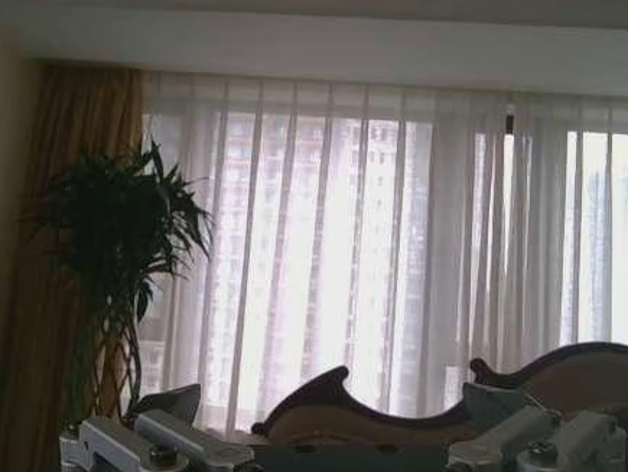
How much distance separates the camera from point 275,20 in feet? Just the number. 6.3
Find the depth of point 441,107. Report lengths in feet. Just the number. 8.3
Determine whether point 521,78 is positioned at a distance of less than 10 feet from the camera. yes
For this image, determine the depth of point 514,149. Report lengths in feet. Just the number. 8.2
